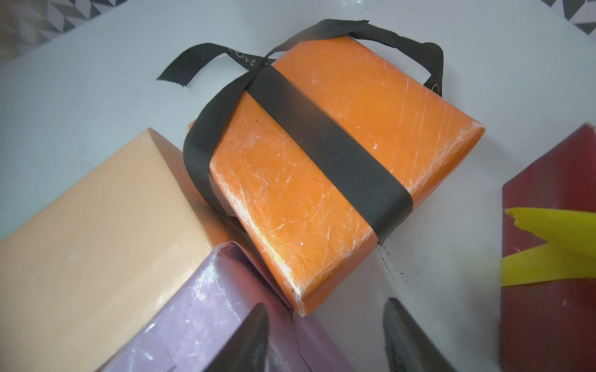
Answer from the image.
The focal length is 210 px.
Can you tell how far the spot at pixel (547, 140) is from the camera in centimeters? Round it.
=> 19 centimetres
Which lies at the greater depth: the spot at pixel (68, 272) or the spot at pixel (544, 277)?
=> the spot at pixel (68, 272)
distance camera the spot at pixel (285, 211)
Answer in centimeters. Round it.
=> 12 centimetres
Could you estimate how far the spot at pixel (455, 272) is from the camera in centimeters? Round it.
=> 16 centimetres
